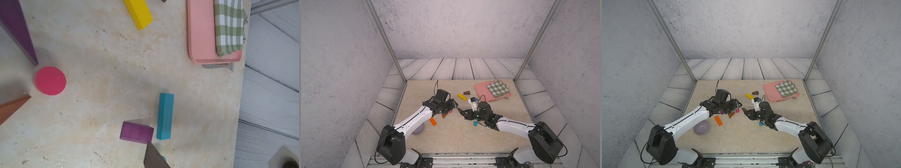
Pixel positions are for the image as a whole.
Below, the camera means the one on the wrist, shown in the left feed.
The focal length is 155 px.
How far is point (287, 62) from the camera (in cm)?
55.7
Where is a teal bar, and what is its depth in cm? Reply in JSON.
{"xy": [165, 115], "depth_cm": 31.8}
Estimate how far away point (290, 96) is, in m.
0.551
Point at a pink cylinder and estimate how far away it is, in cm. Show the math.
Position in the image: (50, 80)
Opposite edges: (47, 94), (53, 67)
Size in the image = sqrt((53 - 47)^2 + (94 - 67)^2) = 28 px
Real size: about 3.0 cm
Depth = focal length * real size / size in the image = 155 * 3.0 / 28 = 16.6 cm
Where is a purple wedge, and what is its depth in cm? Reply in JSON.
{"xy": [13, 25], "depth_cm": 14.9}
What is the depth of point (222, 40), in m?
0.439
